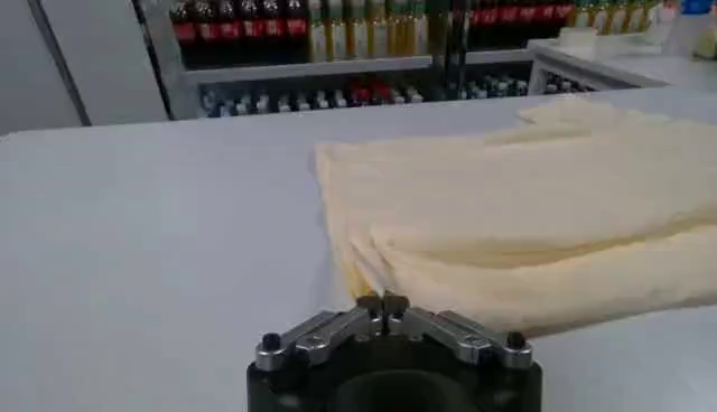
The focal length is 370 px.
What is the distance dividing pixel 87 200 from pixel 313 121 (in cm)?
31.8

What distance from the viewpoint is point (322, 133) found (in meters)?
0.54

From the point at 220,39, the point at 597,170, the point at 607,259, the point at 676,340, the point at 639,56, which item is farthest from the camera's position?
the point at 220,39

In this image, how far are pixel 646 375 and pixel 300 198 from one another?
31.2 cm

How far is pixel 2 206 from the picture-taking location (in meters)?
0.40

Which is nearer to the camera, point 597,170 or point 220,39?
point 597,170

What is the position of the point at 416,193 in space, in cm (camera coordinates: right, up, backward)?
(5.9, 1.8, -38.5)

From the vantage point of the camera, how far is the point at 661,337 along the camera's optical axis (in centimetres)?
23.9

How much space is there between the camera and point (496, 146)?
1.569 feet

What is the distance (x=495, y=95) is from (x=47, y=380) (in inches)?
59.92

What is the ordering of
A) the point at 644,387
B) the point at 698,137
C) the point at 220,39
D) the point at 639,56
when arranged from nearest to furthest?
the point at 644,387 → the point at 698,137 → the point at 639,56 → the point at 220,39

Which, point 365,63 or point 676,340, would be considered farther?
point 365,63

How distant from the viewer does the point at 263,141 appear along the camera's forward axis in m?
0.53

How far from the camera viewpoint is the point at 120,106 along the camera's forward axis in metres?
1.80

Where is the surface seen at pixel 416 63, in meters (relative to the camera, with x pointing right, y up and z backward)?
(0.202, 0.529, -1.321)

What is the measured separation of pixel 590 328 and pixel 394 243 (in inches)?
5.85

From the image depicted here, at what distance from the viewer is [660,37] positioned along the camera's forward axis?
1.04 m

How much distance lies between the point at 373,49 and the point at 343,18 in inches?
5.66

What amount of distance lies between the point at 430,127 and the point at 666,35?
948 millimetres

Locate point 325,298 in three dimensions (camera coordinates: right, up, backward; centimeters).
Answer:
(-2.5, -6.4, -27.2)

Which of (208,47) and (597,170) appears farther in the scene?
(208,47)

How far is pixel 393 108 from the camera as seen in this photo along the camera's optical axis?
2.063 feet

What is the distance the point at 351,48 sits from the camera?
1287 mm
